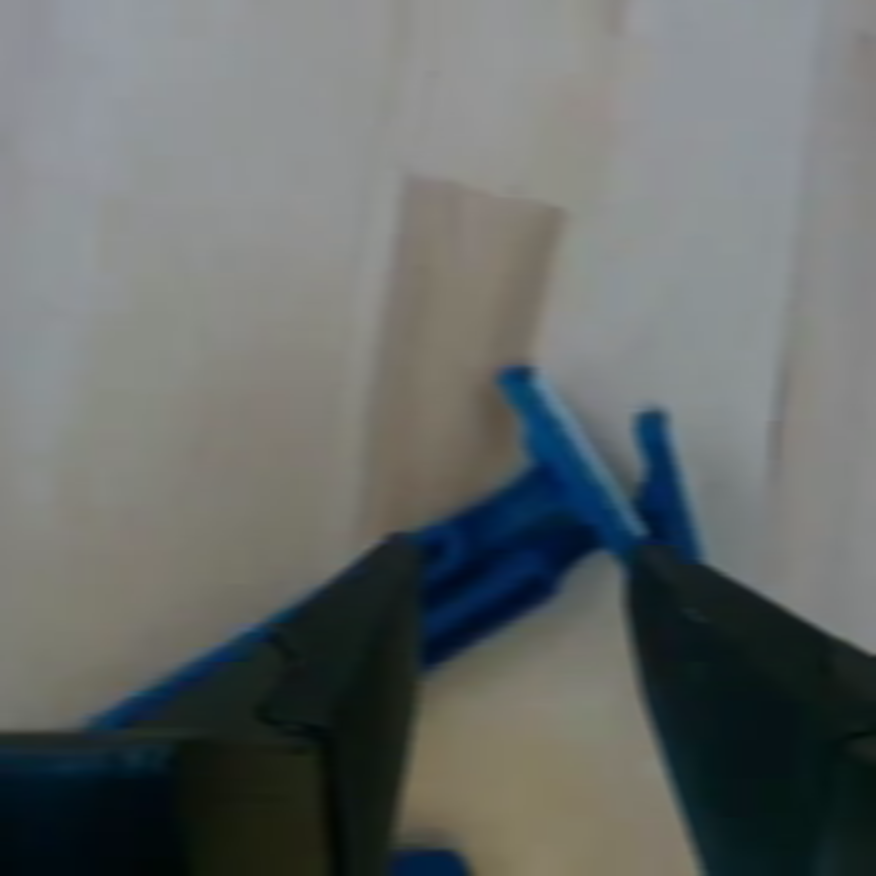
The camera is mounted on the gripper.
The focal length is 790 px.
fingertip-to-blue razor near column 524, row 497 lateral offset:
Right by 0.3cm.
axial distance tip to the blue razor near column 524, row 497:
3.5cm.
